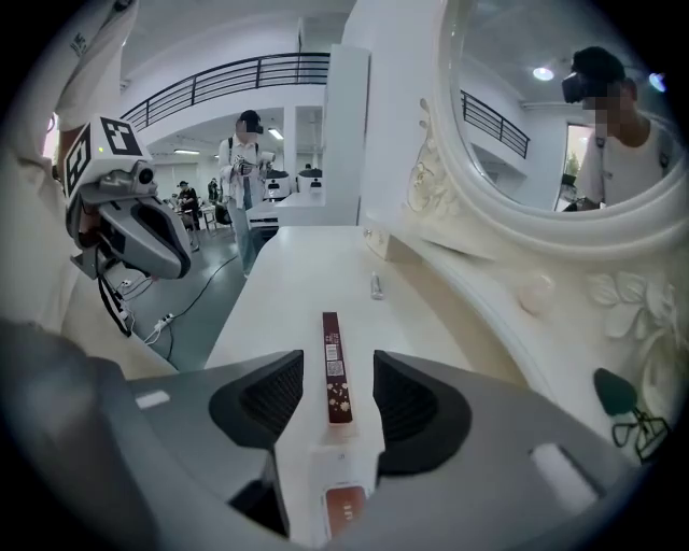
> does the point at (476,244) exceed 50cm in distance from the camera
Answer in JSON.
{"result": false}
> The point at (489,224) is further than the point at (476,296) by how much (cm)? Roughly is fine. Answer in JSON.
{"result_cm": 6}
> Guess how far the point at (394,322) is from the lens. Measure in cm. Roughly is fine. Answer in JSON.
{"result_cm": 22}
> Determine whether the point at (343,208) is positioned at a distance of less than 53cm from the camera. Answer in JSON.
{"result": false}
